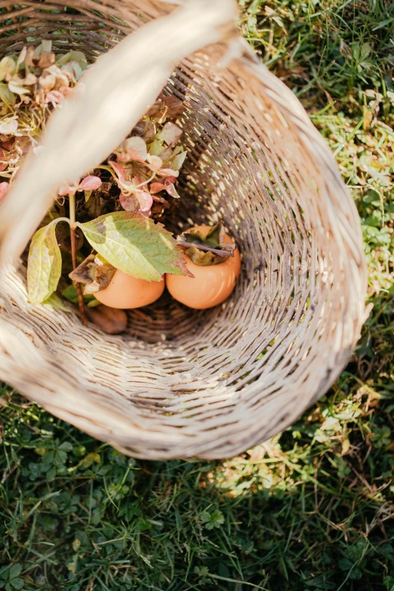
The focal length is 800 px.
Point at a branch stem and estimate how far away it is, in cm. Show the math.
Position in the image: (73, 255)
Opposite edges: (70, 193), (84, 324)
Size in pixels = √((84 − 70)² + (324 − 193)²) = 132 px
Actual size ≈ 11.1 cm
Distance from the camera = focal length × actual size ÷ size in pixels = 800 × 11.1 ÷ 132 = 67.3 cm
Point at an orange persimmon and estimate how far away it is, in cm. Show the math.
Position in the image: (205, 280)
Opposite edges: (177, 300), (239, 256)
Size in pixels = √((239 − 177)² + (300 − 256)²) = 76 px
Actual size ≈ 7.0 cm
Distance from the camera = focal length × actual size ÷ size in pixels = 800 × 7.0 ÷ 76 = 73.7 cm
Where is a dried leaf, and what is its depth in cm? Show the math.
Position in the image: (135, 245)
Opposite edges: (78, 223), (188, 272)
Size in pixels = √((188 − 78)² + (272 − 223)²) = 120 px
Actual size ≈ 10.1 cm
Distance from the camera = focal length × actual size ÷ size in pixels = 800 × 10.1 ÷ 120 = 67.3 cm
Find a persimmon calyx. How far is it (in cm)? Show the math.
Position in the image: (207, 246)
Opposite edges: (179, 242), (235, 249)
Size in pixels = √((235 − 179)² + (249 − 242)²) = 56 px
Actual size ≈ 5.1 cm
Distance from the camera = focal length × actual size ÷ size in pixels = 800 × 5.1 ÷ 56 = 72.9 cm
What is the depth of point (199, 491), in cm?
80.5
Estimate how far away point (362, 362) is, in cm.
83.7
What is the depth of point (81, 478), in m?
0.807
